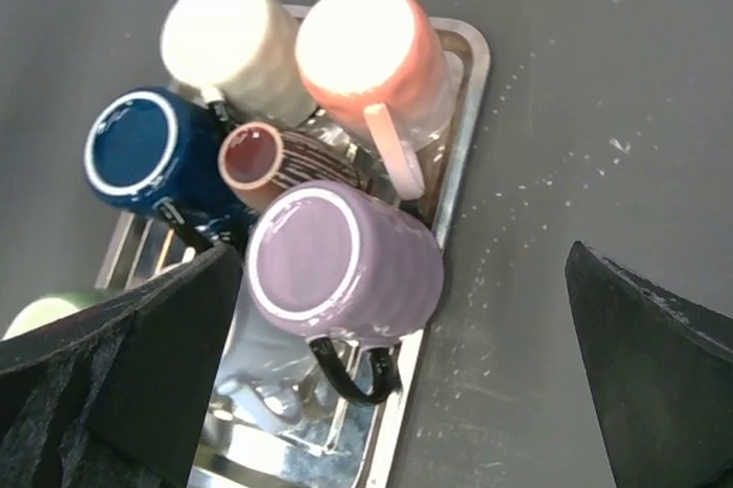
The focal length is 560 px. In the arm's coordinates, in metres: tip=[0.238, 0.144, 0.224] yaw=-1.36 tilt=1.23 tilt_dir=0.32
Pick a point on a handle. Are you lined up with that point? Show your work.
Handle: at (398, 157)
Where the gripper would land if it went straight down: (505, 324)
Error right in the image ~ -0.049 m
Error up in the image ~ 0.092 m
Image right, in the arm's axes = (cos(yaw), sin(yaw)) = (cos(-1.36), sin(-1.36)) = (0.209, -0.978)
Image up, in the arm's axes = (-sin(yaw), cos(yaw)) = (0.978, 0.209)
Move = error right * image right + error up * image up = -0.049 * (0.209, -0.978) + 0.092 * (0.978, 0.209) = (0.080, 0.067) m
New position = tip + move = (0.238, 0.144) + (0.080, 0.067) = (0.318, 0.211) m
Distance to move = sqrt(0.080**2 + 0.067**2) = 0.104 m
Lined up (within 0.02 m)? 0.104 >= 0.02, so no
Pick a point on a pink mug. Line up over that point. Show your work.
Pink mug: at (370, 57)
Where the gripper would land if it went straight down: (505, 324)
Error right in the image ~ -0.055 m
Error up in the image ~ 0.140 m
Image right, in the arm's axes = (cos(yaw), sin(yaw)) = (cos(-1.36), sin(-1.36)) = (0.209, -0.978)
Image up, in the arm's axes = (-sin(yaw), cos(yaw)) = (0.978, 0.209)
Move = error right * image right + error up * image up = -0.055 * (0.209, -0.978) + 0.140 * (0.978, 0.209) = (0.125, 0.083) m
New position = tip + move = (0.238, 0.144) + (0.125, 0.083) = (0.363, 0.227) m
Distance to move = sqrt(0.125**2 + 0.083**2) = 0.150 m
Lined up before moving (within 0.02 m)? 0.150 >= 0.02, so no
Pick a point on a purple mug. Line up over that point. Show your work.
Purple mug: at (342, 265)
Where the gripper would land if it went straight down: (505, 324)
Error right in the image ~ -0.067 m
Error up in the image ~ 0.022 m
Image right, in the arm's axes = (cos(yaw), sin(yaw)) = (cos(-1.36), sin(-1.36)) = (0.209, -0.978)
Image up, in the arm's axes = (-sin(yaw), cos(yaw)) = (0.978, 0.209)
Move = error right * image right + error up * image up = -0.067 * (0.209, -0.978) + 0.022 * (0.978, 0.209) = (0.008, 0.070) m
New position = tip + move = (0.238, 0.144) + (0.008, 0.070) = (0.246, 0.214) m
Distance to move = sqrt(0.008**2 + 0.070**2) = 0.070 m
Lined up before moving (within 0.02 m)? 0.070 >= 0.02, so no
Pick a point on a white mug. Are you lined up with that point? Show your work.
White mug: at (229, 35)
Where the gripper would land if it went straight down: (505, 324)
Error right in the image ~ -0.153 m
Error up in the image ~ 0.175 m
Image right, in the arm's axes = (cos(yaw), sin(yaw)) = (cos(-1.36), sin(-1.36)) = (0.209, -0.978)
Image up, in the arm's axes = (-sin(yaw), cos(yaw)) = (0.978, 0.209)
Move = error right * image right + error up * image up = -0.153 * (0.209, -0.978) + 0.175 * (0.978, 0.209) = (0.139, 0.186) m
New position = tip + move = (0.238, 0.144) + (0.139, 0.186) = (0.377, 0.330) m
Distance to move = sqrt(0.139**2 + 0.186**2) = 0.232 m
Lined up (within 0.02 m)? 0.232 >= 0.02, so no
